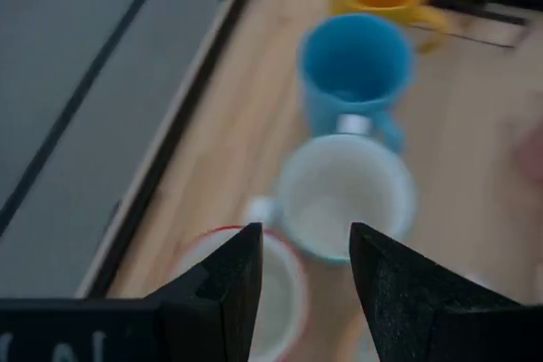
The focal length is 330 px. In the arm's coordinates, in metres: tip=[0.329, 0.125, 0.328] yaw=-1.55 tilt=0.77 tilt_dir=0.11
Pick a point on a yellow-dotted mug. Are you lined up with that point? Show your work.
Yellow-dotted mug: at (398, 14)
Spot straight below the gripper: (313, 306)
Error right in the image ≈ 0.082 m
Error up in the image ≈ 0.218 m
Image right, in the arm's axes = (cos(yaw), sin(yaw)) = (cos(-1.55), sin(-1.55)) = (0.021, -1.000)
Image up, in the arm's axes = (-sin(yaw), cos(yaw)) = (1.000, 0.021)
Move = error right * image right + error up * image up = 0.082 * (0.021, -1.000) + 0.218 * (1.000, 0.021) = (0.220, -0.077) m
Goal = tip + move = (0.329, 0.125) + (0.220, -0.077) = (0.549, 0.048) m
Length of the move = sqrt(0.220^2 + (-0.077)^2) = 0.233 m
Lined up (within 0.02 m)? 0.233 >= 0.02, so no
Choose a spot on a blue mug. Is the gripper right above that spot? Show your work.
Blue mug: at (356, 53)
Spot straight below the gripper: (313, 306)
Error right in the image ≈ 0.045 m
Error up in the image ≈ 0.191 m
Image right, in the arm's axes = (cos(yaw), sin(yaw)) = (cos(-1.55), sin(-1.55)) = (0.021, -1.000)
Image up, in the arm's axes = (-sin(yaw), cos(yaw)) = (1.000, 0.021)
Move = error right * image right + error up * image up = 0.045 * (0.021, -1.000) + 0.191 * (1.000, 0.021) = (0.192, -0.041) m
Goal = tip + move = (0.329, 0.125) + (0.192, -0.041) = (0.521, 0.084) m
Length of the move = sqrt(0.192^2 + (-0.041)^2) = 0.196 m
Lined up (within 0.02 m)? 0.196 >= 0.02, so no
